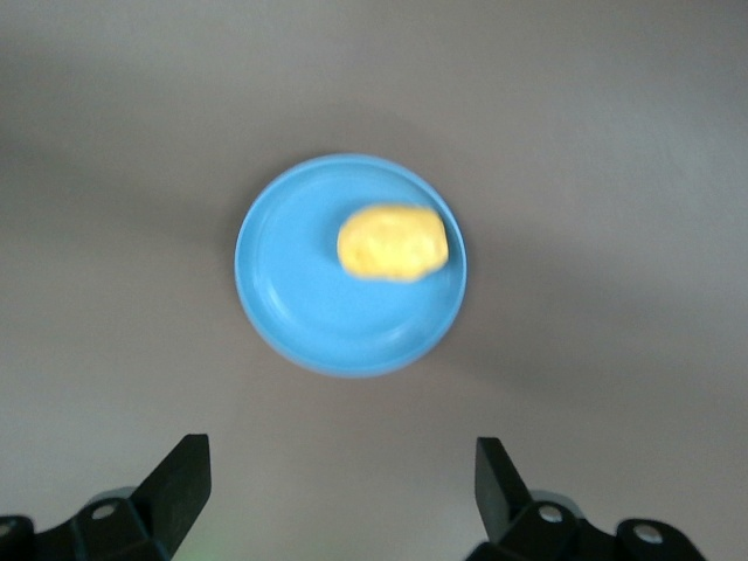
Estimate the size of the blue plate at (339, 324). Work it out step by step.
Actual span ≈ 19.7 cm
Edges: (235, 265), (465, 265)
Apparent span = 465 - 235 = 230 px
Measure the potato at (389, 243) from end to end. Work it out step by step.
Actual span ≈ 8.6 cm
Edges: (338, 243), (447, 243)
Apparent span = 447 - 338 = 109 px
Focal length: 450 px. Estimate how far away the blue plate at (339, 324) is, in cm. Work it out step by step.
Depth = focal length × actual span / apparent span = 450 × 19.7 / 230 = 38.5 cm
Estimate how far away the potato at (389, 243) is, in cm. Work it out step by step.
Depth = focal length × actual span / apparent span = 450 × 8.6 / 109 = 35.5 cm
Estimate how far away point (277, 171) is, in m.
0.378
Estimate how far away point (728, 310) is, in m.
0.417
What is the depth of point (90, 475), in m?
0.490
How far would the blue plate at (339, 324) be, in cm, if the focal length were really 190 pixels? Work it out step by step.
Depth = focal length × actual span / apparent span = 190 × 19.7 / 230 = 16.3 cm
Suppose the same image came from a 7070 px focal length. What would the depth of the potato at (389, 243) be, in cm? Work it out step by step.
Depth = focal length × actual span / apparent span = 7070 × 8.6 / 109 = 557.8 cm
